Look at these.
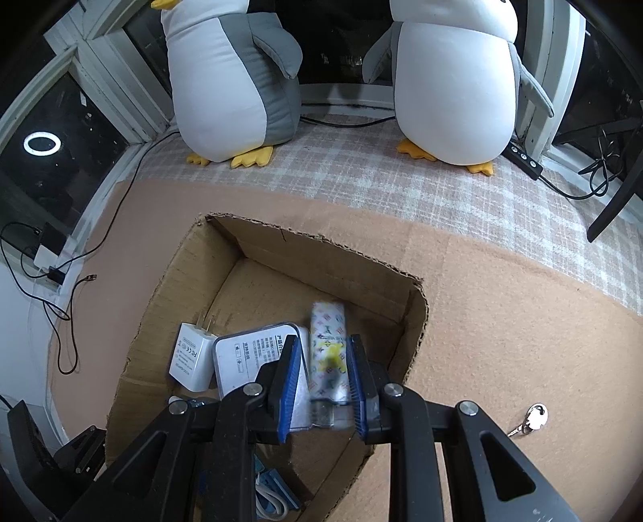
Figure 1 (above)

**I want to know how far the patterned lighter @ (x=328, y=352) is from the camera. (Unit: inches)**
5.6

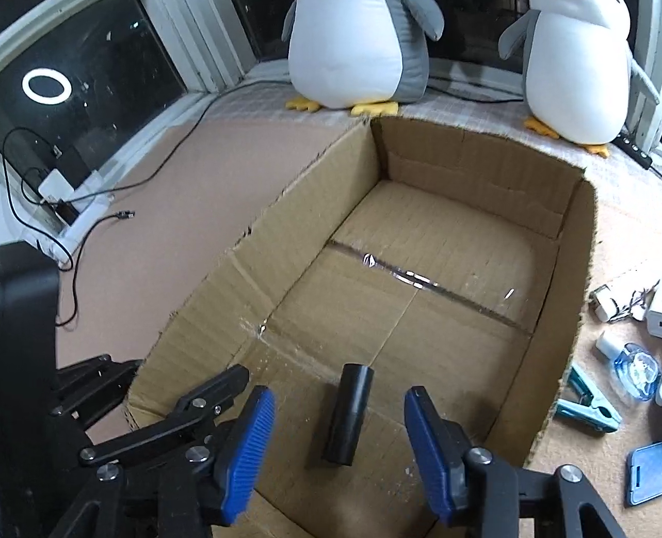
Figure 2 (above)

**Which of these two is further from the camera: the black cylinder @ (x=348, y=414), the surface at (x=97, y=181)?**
surface at (x=97, y=181)

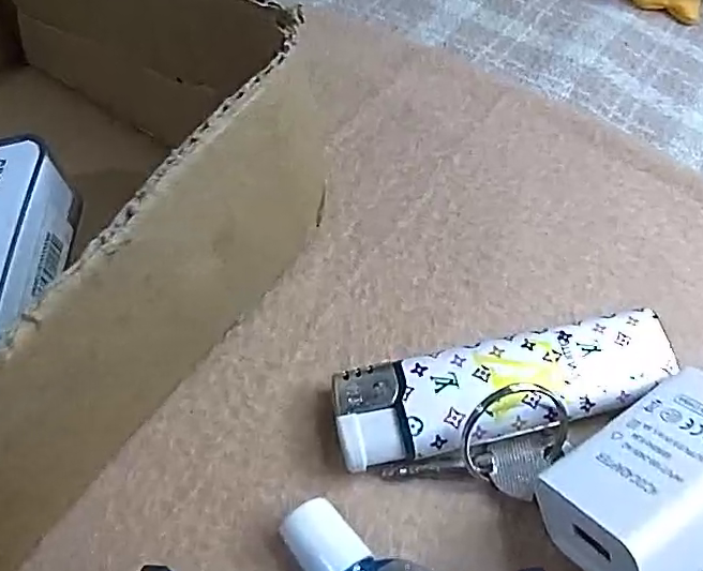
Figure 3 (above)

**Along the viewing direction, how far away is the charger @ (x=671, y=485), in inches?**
4.2

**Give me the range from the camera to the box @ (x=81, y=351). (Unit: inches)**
4.3

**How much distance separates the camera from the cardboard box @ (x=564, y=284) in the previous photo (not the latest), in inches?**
5.5

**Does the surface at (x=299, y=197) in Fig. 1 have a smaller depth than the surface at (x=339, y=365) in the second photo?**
No

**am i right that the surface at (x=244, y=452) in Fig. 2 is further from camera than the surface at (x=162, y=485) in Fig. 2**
Yes

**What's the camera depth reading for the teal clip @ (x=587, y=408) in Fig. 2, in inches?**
4.7

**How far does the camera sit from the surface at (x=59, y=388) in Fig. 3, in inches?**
4.3

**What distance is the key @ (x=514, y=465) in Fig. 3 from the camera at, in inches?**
5.5

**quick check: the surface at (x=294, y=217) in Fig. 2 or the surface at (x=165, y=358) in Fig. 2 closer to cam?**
surface at (x=165, y=358) in Fig. 2

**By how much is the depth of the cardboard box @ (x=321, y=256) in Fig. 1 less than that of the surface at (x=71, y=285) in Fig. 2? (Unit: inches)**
7.0

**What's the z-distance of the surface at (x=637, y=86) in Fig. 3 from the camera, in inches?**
8.3

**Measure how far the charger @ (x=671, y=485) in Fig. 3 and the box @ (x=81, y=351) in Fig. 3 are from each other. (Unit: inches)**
4.3

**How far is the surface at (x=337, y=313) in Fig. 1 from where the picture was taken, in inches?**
6.4

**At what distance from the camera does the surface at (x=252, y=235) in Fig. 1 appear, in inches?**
6.7

